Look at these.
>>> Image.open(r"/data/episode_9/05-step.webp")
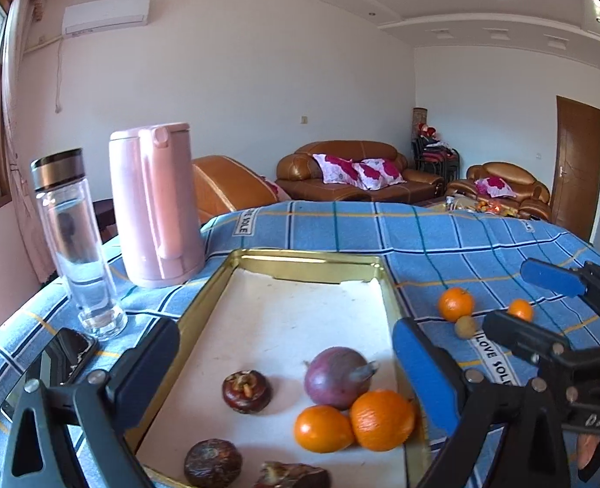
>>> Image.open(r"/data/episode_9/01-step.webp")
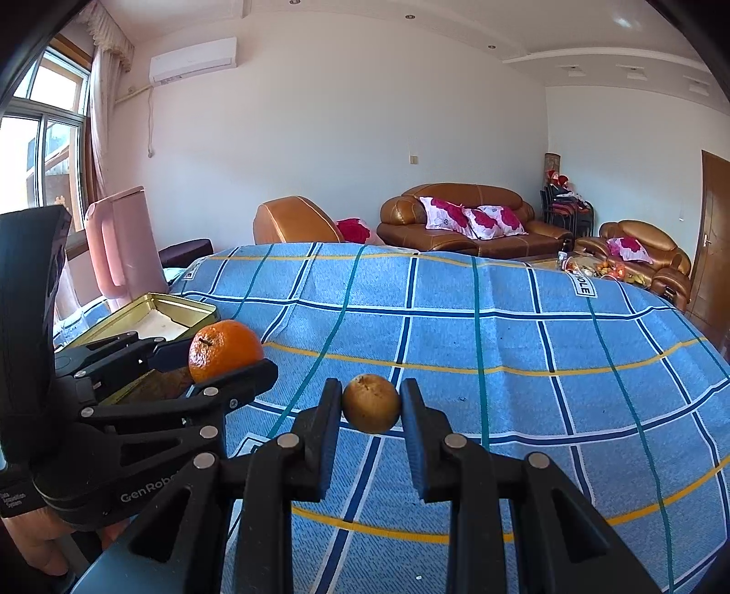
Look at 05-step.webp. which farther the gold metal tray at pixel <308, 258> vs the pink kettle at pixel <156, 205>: gold metal tray
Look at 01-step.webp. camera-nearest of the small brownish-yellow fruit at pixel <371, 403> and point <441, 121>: small brownish-yellow fruit at pixel <371, 403>
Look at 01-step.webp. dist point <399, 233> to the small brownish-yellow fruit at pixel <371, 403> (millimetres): 2312
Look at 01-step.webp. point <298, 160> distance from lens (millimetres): 2149
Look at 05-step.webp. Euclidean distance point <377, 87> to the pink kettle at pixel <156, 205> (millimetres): 3947
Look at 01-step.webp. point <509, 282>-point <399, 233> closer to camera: point <509, 282>
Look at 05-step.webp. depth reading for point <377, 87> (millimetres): 3249
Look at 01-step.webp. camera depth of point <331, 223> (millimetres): 1287
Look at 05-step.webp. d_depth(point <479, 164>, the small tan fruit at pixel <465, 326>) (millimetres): 3074
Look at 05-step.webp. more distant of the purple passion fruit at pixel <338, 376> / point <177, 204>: point <177, 204>
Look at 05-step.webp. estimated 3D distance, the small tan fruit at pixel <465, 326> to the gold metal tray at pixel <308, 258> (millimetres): 211
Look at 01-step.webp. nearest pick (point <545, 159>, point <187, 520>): point <187, 520>
